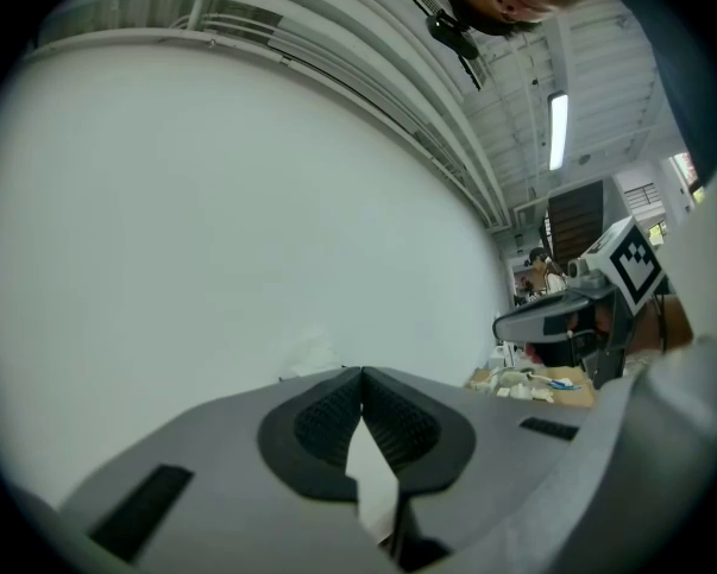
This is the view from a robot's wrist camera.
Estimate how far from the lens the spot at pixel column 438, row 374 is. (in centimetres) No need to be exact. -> 83 cm
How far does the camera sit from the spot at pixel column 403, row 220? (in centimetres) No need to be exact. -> 89 cm
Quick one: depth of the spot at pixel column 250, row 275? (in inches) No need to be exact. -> 15 in
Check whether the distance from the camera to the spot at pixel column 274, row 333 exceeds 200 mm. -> Yes
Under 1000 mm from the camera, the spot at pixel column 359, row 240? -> Yes
